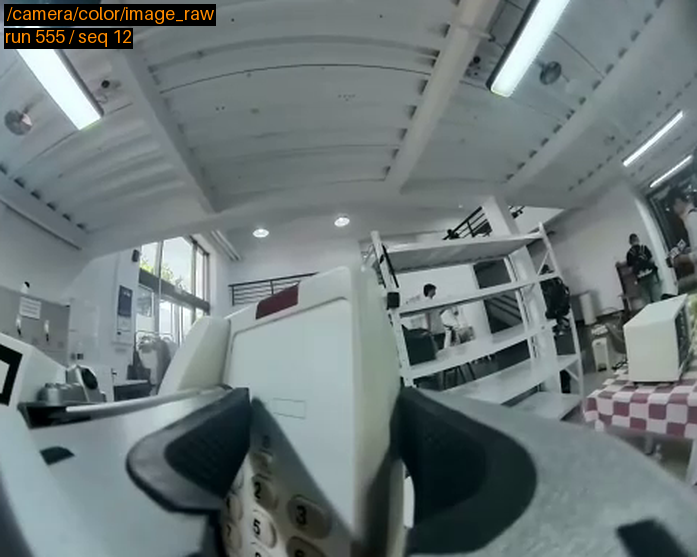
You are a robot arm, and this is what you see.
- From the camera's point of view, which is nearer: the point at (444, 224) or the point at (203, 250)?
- The point at (203, 250).
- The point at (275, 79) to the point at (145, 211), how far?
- Approx. 6.4 ft.
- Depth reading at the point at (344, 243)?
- Approx. 26.5 ft.
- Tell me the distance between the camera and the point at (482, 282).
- Approx. 21.0 ft.
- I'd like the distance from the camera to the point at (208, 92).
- Approx. 3.3 ft.
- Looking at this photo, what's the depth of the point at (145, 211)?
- Approx. 5.7 ft.
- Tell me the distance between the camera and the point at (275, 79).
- Approx. 3.6 ft.
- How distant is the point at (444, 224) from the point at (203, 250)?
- Approx. 27.4 ft.
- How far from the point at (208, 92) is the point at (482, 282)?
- Approx. 24.6 ft.
